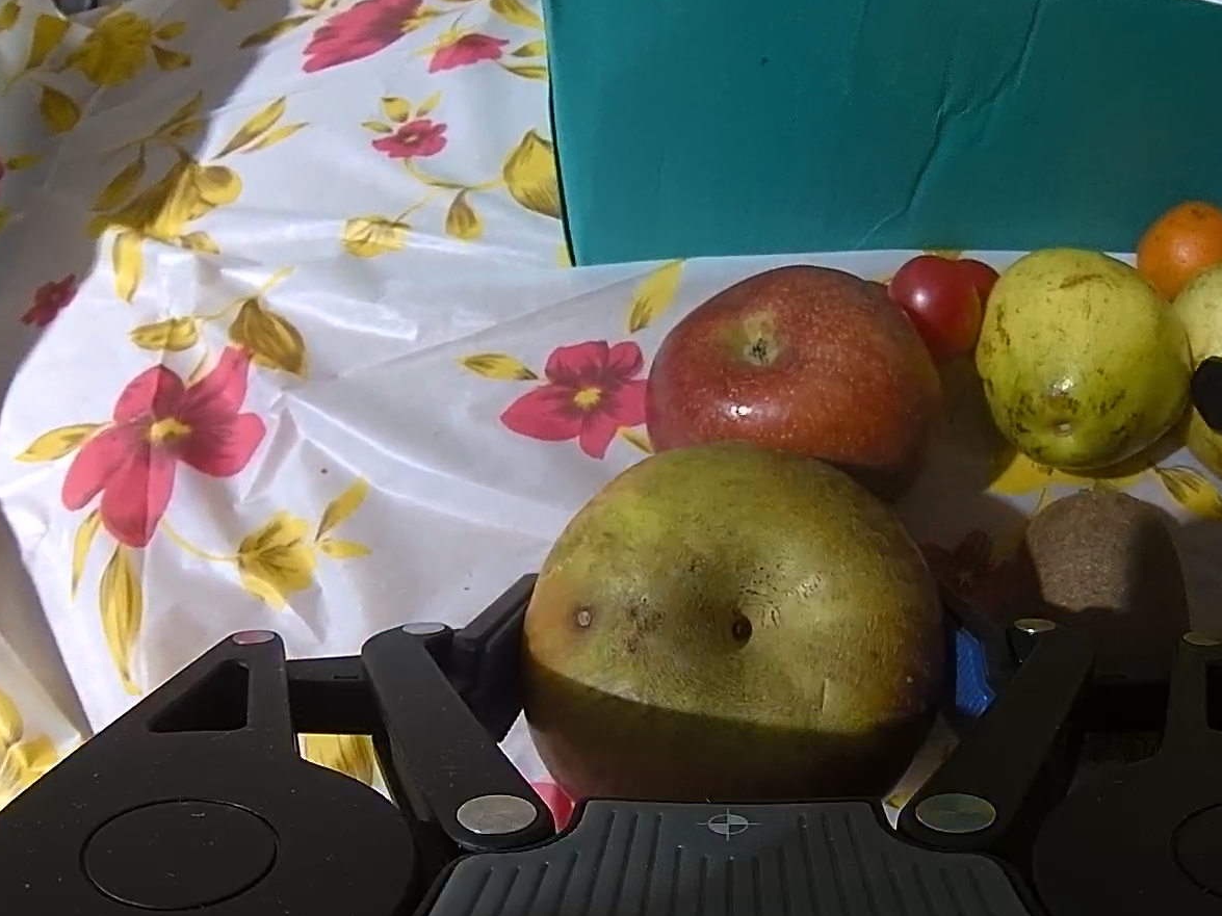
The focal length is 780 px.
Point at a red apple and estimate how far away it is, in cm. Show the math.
Location: (795, 359)
Endpoints: (664, 342), (939, 401)
Size in pixels = √((939 - 664)² + (401 - 342)²) = 281 px
True size ≈ 6.2 cm
Distance from the camera = focal length · true size / size in pixels = 780 · 6.2 / 281 = 17.2 cm
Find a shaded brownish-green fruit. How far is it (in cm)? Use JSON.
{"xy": [736, 622], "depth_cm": 10.1}
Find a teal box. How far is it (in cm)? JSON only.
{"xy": [824, 30], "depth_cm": 17.5}
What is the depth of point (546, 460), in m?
0.20
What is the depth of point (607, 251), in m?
0.23
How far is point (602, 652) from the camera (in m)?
0.10
